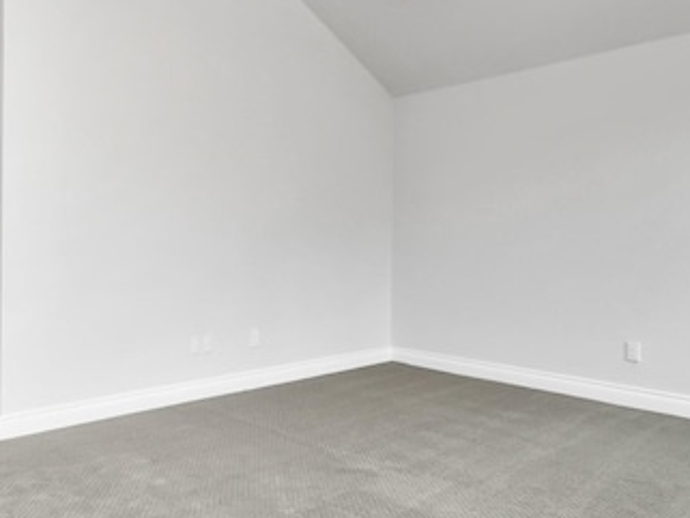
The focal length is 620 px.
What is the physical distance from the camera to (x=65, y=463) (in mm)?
3061

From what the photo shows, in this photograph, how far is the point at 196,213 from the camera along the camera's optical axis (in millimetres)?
4327

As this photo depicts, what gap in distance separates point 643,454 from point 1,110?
4.02 metres

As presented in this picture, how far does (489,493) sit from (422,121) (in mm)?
3592

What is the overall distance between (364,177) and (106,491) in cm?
360

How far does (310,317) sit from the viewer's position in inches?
203

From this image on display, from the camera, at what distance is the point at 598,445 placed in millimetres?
3535

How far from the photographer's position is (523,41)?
4.57 metres

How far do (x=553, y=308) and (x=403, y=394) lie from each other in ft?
4.35

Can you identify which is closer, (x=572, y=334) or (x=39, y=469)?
(x=39, y=469)

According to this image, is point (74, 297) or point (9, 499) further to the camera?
point (74, 297)

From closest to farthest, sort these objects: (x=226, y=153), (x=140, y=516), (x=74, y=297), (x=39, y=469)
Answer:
(x=140, y=516) → (x=39, y=469) → (x=74, y=297) → (x=226, y=153)

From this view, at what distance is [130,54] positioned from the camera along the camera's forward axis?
3899 millimetres

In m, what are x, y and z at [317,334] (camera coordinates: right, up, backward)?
(-0.24, -0.62, -5.22)

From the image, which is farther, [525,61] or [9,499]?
[525,61]

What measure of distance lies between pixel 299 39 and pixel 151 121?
1.58 meters

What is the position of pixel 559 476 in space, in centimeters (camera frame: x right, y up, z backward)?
(104, -105, -308)

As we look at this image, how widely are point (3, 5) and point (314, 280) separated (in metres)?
2.96

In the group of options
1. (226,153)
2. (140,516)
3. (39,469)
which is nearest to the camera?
(140,516)

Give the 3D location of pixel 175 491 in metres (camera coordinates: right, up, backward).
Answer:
(-0.76, -1.03, -2.78)

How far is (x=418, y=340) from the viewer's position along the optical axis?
18.7 feet

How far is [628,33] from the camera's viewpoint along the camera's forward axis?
4181 mm

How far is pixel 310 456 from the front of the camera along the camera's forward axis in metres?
3.27
